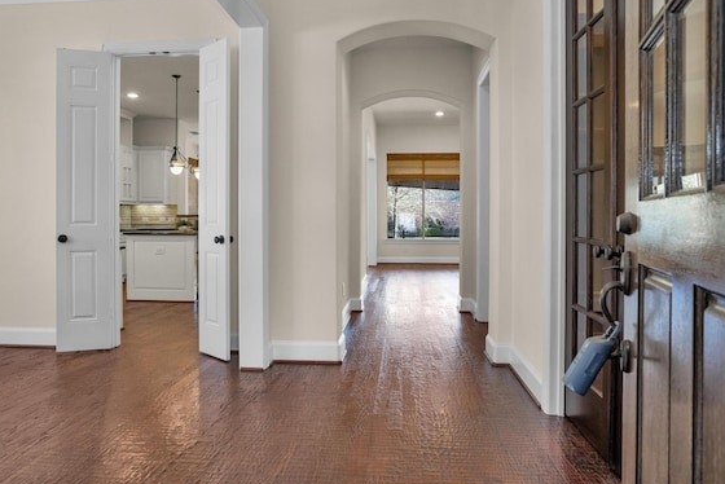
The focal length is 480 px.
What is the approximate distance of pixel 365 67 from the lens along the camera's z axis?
5.22 metres

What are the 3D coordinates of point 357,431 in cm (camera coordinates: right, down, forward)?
(-2, 94, 238)

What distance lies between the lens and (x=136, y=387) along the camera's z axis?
9.96 ft

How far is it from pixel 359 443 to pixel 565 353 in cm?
116

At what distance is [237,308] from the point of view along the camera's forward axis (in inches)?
157

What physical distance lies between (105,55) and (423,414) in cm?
369

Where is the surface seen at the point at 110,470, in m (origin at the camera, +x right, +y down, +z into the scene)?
(-1.05, 0.95, 2.01)

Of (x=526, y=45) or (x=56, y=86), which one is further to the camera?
(x=56, y=86)

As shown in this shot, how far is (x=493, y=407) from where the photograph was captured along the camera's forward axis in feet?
8.86

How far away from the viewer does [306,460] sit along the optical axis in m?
2.10

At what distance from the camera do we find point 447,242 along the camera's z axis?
1149 centimetres

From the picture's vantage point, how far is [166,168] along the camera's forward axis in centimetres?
879

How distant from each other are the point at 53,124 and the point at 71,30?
80 cm

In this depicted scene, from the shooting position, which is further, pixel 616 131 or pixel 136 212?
pixel 136 212

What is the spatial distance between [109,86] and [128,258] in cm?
289

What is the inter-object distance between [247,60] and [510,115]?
6.14 feet

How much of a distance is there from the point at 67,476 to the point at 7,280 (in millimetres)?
2882

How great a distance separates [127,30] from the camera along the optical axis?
3.94 meters

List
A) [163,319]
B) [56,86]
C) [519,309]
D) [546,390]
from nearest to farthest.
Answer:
[546,390], [519,309], [56,86], [163,319]

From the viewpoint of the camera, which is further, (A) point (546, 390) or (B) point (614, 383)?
(A) point (546, 390)

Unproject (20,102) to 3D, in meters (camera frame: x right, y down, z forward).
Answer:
(-2.87, -1.17, 4.03)

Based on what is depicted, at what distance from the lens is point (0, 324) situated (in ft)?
13.5

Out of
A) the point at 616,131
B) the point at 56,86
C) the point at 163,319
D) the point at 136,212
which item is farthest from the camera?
the point at 136,212
